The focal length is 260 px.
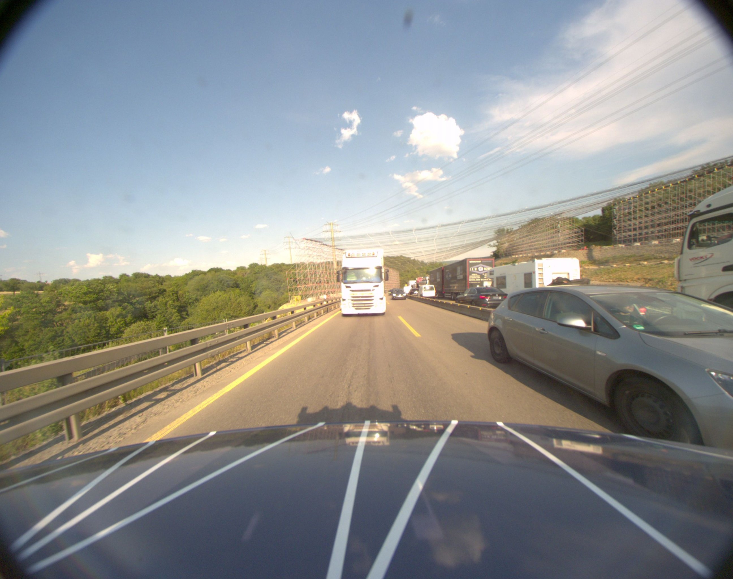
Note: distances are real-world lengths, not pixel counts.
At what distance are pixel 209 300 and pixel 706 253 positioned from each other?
62231 millimetres

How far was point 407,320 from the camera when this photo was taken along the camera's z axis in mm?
12891

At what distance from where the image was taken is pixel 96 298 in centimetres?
7832

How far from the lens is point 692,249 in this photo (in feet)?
22.3

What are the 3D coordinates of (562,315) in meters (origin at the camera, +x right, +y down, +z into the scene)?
(3.58, 0.42, 4.72)

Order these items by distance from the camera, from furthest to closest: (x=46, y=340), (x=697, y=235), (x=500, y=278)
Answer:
(x=46, y=340) → (x=500, y=278) → (x=697, y=235)

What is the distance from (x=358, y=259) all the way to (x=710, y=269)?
11693 mm

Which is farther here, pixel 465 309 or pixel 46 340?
pixel 46 340

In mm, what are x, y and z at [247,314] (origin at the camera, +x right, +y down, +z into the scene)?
(-26319, 4855, 55990)

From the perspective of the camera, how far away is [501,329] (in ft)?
14.9

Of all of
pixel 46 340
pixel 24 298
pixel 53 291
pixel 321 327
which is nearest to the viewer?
pixel 321 327

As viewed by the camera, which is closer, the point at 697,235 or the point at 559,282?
the point at 697,235

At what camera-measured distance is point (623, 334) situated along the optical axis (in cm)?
335

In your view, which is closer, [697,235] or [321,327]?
[697,235]

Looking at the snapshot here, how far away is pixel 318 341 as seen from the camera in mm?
8294

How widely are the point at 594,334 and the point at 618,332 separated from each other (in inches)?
15.8

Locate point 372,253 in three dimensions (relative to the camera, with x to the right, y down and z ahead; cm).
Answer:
(26, -252, 1658)

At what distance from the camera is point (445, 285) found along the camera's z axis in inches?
1213

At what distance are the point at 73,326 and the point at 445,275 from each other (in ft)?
319

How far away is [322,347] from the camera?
7.47m

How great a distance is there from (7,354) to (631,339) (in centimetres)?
10209

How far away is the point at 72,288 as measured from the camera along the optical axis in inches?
3033

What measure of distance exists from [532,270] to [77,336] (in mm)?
101647
